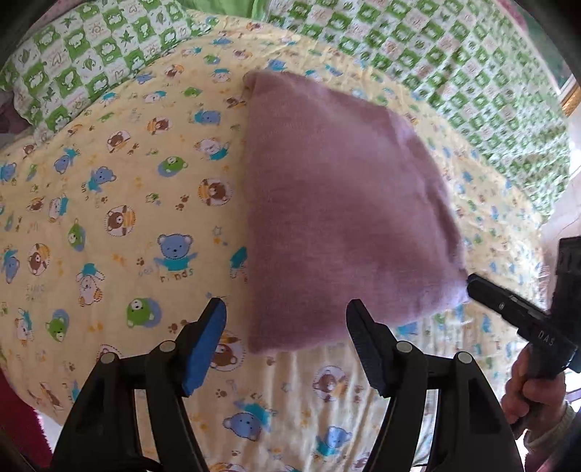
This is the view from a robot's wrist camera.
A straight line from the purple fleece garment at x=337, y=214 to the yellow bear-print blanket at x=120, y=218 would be 0.180 m long.
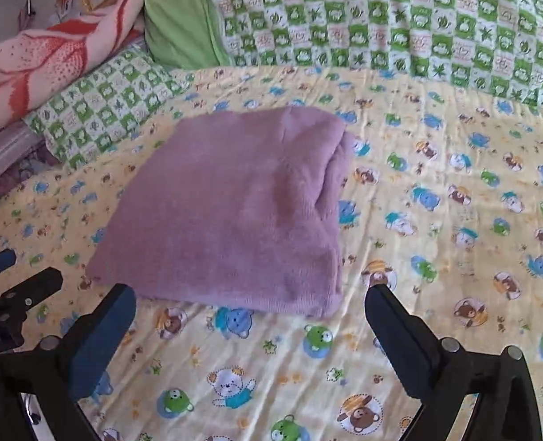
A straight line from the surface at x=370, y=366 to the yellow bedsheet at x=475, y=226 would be 0.193 m long.
